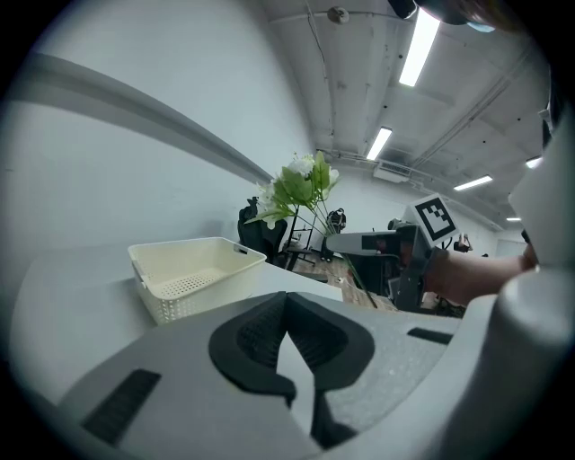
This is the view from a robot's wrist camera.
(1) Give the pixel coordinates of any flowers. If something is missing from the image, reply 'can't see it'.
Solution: [297, 184]
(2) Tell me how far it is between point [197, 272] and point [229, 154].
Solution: ~1.090 meters
